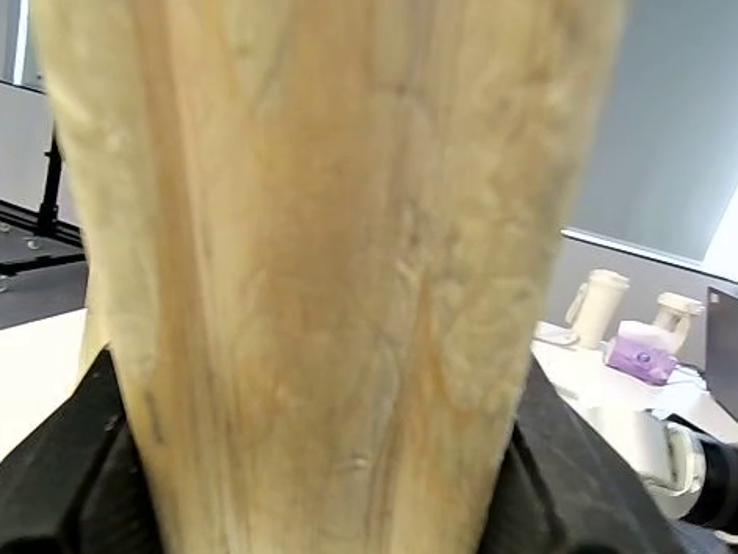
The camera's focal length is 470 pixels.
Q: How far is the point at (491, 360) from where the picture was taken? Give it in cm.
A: roughly 5.5cm
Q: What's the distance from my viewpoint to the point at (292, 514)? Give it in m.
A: roughly 0.062m
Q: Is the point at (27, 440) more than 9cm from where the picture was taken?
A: no
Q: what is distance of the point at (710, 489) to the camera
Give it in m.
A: roughly 0.335m
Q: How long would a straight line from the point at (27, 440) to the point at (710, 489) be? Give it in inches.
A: roughly 15.9in
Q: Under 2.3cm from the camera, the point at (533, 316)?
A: no
